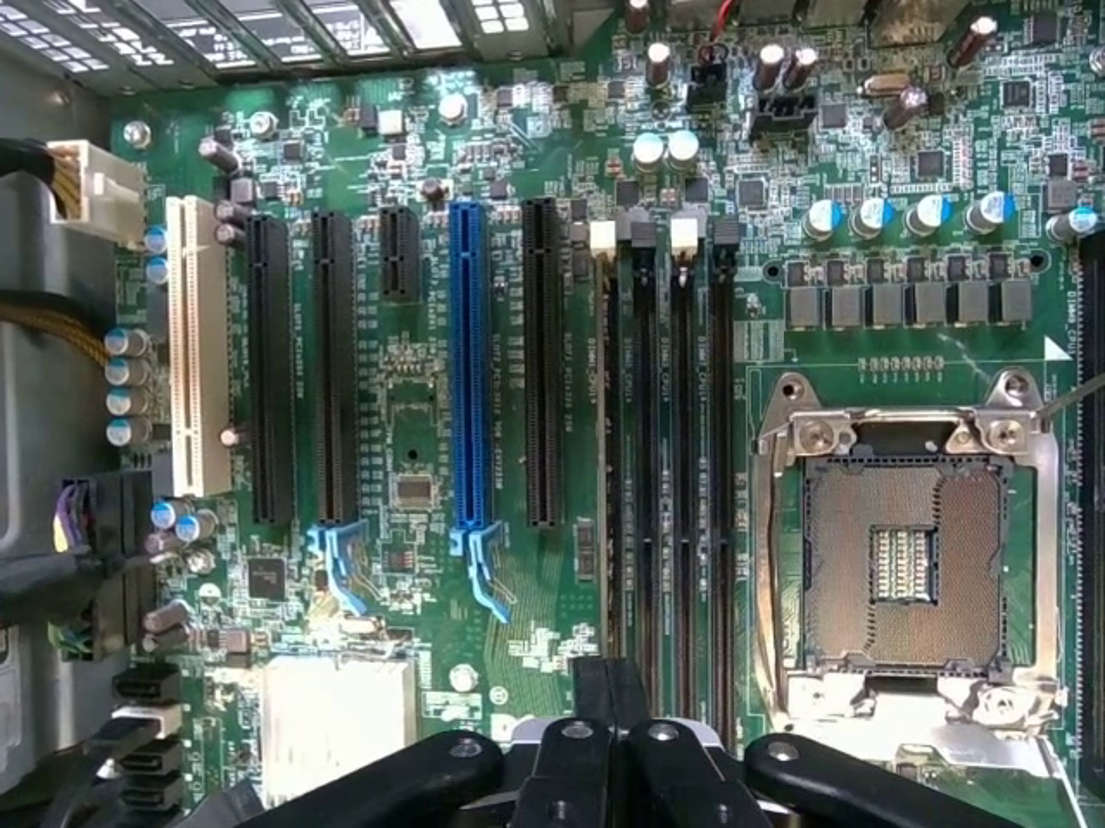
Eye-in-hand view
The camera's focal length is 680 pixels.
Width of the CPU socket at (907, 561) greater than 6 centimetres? no
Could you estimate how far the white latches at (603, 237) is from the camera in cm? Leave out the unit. 17.3
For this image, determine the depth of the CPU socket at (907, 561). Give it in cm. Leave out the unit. 18.2
